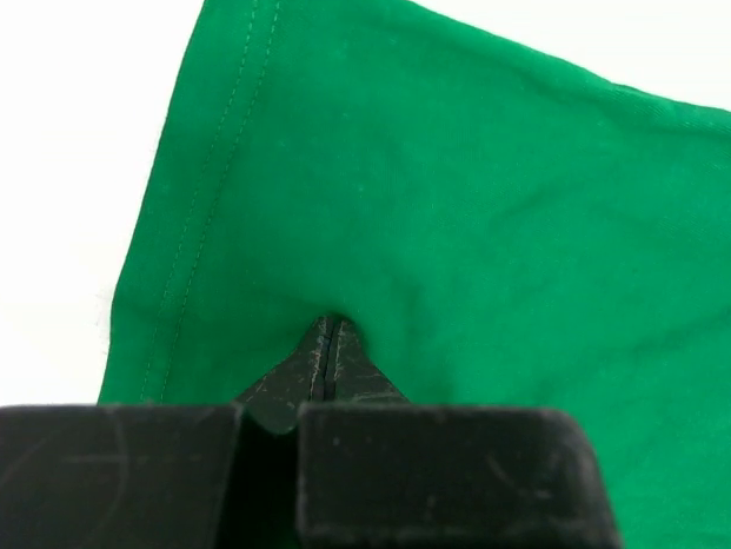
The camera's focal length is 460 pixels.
Question: Checking: how far is pixel (691, 158) from my camera right now (mm)?
Answer: 143

Question: Please give distance of pixel (265, 186) from pixel (152, 161). Use mm.
Answer: 35

Question: Find the depth of pixel (689, 338). Use mm.
Answer: 155

Question: How far is pixel (630, 444) from where the picture was taken (mm)?
Answer: 161

Question: Give the 3D distance separating pixel (157, 295) and pixel (567, 268). Use mm.
Answer: 129

Question: I'd like the distance from the camera to pixel (567, 268). Use mm.
Answer: 148

